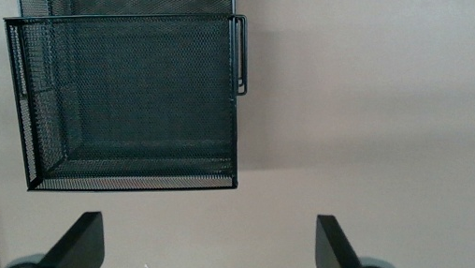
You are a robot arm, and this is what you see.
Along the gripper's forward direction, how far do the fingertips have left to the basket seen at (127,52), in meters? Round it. Roughly 0.38 meters ahead of the tips.
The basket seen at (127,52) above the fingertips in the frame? Yes.
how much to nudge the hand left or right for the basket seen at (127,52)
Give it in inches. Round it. It comes to 6 inches to the left.
